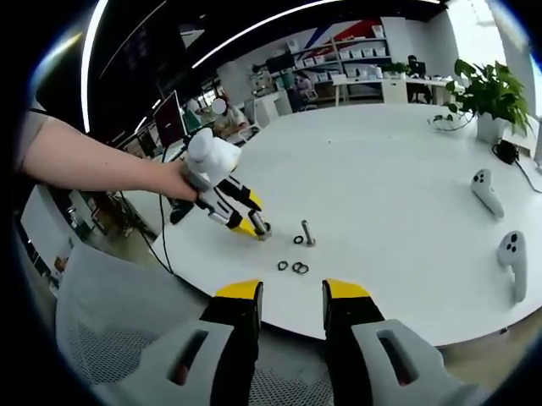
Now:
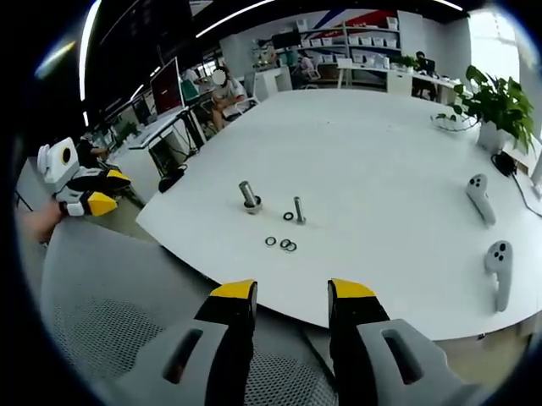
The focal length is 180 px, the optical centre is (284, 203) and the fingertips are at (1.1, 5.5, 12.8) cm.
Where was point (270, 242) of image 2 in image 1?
[282, 266]
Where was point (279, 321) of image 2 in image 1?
[293, 341]
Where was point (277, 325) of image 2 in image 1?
[291, 344]
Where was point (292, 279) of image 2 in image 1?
[305, 300]
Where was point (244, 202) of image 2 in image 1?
[254, 230]
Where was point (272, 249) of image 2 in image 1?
[284, 273]
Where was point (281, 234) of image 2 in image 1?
[292, 258]
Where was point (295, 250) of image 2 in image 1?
[308, 272]
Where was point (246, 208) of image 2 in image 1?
[257, 235]
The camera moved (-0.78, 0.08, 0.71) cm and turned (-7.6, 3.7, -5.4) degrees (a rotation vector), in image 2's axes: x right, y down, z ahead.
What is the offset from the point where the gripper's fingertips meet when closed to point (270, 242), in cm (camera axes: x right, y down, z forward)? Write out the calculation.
Match in image 1: (282, 266)
Lens distortion: small
Corrected for the turn = (282, 266) rotated by (7.6, -3.7, 5.4) degrees = (266, 239)
Disparity in x = 266 − 270 = -4 px, too small to triangulate
Depth by eye ≈ 30.3 cm
Right of the camera = (x − centre x) × depth ÷ focal length = (270 − 284) × 30.3 ÷ 180 = -2.4 cm
Down from the camera = (y − centre y) × depth ÷ focal length = (242 − 203) × 30.3 ÷ 180 = 6.6 cm
From the fingertips = (right, down, depth) − fingertips = (-2.4, 6.6, 30.3) − (1.1, 5.5, 12.8) = (-3.5, 1.1, 17.5) cm
Between the fingers? no
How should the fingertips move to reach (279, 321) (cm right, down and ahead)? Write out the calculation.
Match in image 1: (293, 341)
Lens distortion: too large to triangulate
Depth by eye ≈ 21.1 cm
Right of the camera ≈ -0.7 cm
Down from the camera ≈ 16.5 cm
From the fingertips = (right, down, depth) − fingertips = (-0.7, 16.5, 21.1) − (1.1, 5.5, 12.8) = (-1.8, 11.0, 8.3) cm
Between the fingers? no
